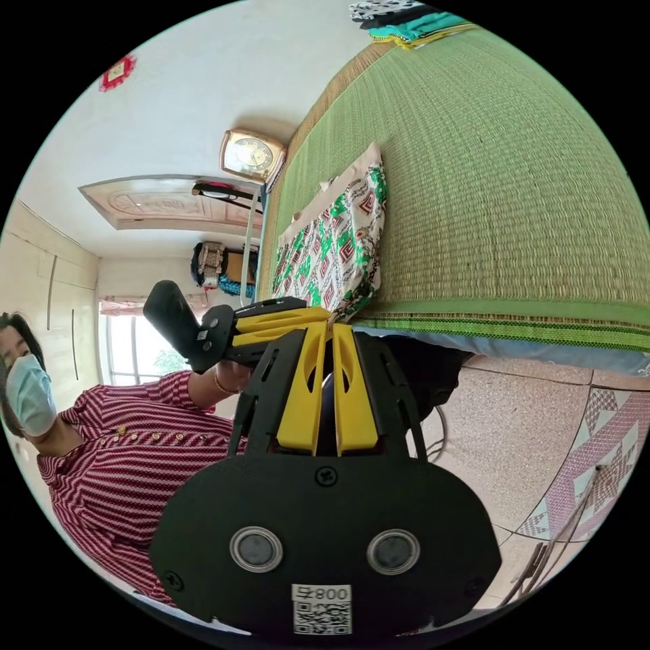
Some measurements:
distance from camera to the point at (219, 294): 235.7 centimetres.
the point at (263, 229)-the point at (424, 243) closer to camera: The point at (424, 243).
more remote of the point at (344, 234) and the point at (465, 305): The point at (344, 234).
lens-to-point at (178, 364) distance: 227.8 centimetres.
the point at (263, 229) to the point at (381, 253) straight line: 93.4 centimetres.
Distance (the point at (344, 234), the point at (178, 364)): 300.1 centimetres.
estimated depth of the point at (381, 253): 21.3 centimetres.
